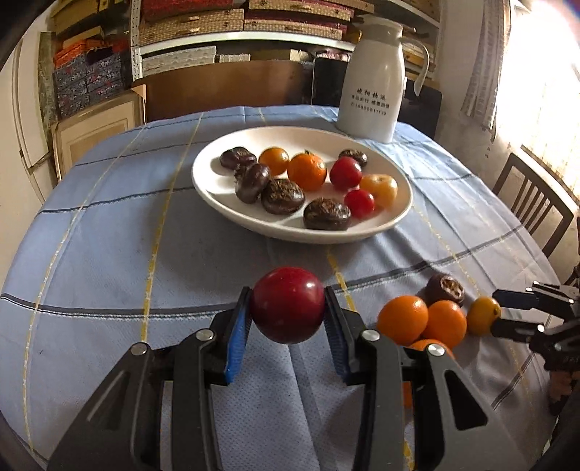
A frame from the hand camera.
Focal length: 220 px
Judging sizes from this photo as if everything were the same distance away, would you overestimate or underestimate the size of the red fruit at 286,303 relative to the white jug at 375,79?
overestimate
If a reach ended at the orange fruit at 401,321 instead of the red fruit at 286,303, which way must the arm go to fix it, right or left?
left
